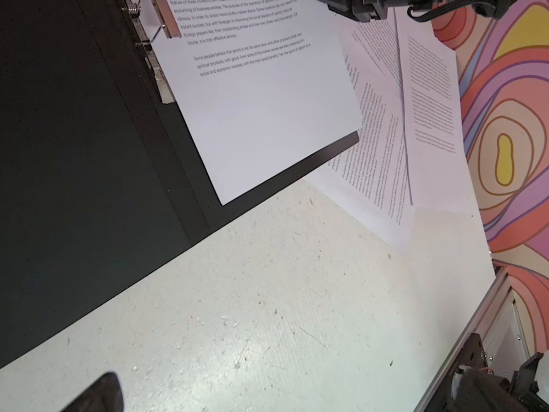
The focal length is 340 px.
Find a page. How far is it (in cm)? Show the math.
Pixel: (441, 185)
Edge pixels: (418, 22), (446, 210)
Size in the image = sqrt((446 - 418)**2 + (210 - 22)**2) = 190 px
Real size ~ 30.4 cm
Distance from the camera = focal length * real size / size in the image = 340 * 30.4 / 190 = 54.4 cm
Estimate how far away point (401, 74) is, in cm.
51.8
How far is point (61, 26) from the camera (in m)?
0.228
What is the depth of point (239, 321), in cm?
29.2
